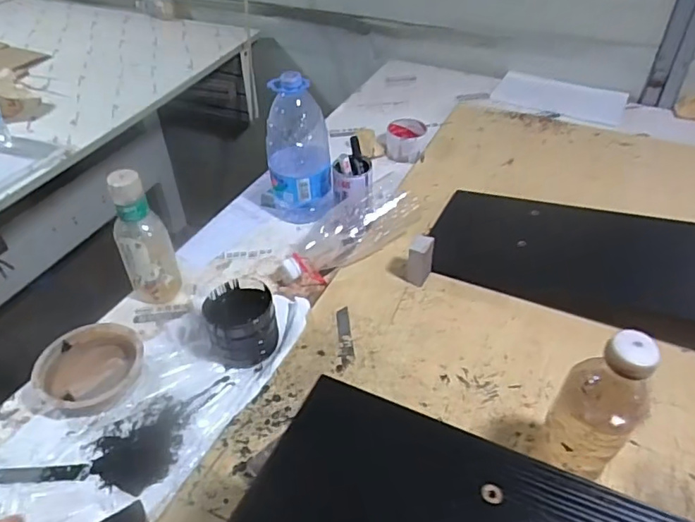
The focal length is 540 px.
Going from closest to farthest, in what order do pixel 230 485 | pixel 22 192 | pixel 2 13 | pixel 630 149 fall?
pixel 230 485
pixel 22 192
pixel 630 149
pixel 2 13

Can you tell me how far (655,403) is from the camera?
2.198 feet

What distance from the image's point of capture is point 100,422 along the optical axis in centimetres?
65.7

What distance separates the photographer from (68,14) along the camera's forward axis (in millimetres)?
1891

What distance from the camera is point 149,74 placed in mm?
1473

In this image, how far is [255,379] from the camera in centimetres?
69.3

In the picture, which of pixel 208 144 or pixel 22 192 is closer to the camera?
pixel 22 192

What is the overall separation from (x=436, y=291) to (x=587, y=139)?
25.91 inches

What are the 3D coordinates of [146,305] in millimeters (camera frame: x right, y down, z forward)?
(-306, 68, 820)

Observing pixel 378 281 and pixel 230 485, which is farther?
pixel 378 281

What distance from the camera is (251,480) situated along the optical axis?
58.4 cm

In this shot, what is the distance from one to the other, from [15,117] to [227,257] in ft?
2.494

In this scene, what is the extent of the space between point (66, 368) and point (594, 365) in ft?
2.094

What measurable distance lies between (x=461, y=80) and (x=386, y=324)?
95.4 centimetres

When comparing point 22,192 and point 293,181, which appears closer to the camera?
point 293,181

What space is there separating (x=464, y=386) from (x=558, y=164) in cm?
64.9

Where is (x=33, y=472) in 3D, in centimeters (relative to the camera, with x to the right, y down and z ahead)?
(-35.4, 23.9, 60.8)

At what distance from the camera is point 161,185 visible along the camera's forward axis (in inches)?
85.57

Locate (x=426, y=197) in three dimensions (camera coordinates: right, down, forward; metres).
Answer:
(0.147, -0.118, 1.010)

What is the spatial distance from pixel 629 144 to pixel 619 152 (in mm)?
47

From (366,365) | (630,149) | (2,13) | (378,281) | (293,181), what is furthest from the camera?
(2,13)

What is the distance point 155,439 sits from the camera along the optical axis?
642 millimetres

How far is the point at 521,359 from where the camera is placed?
72.1 cm
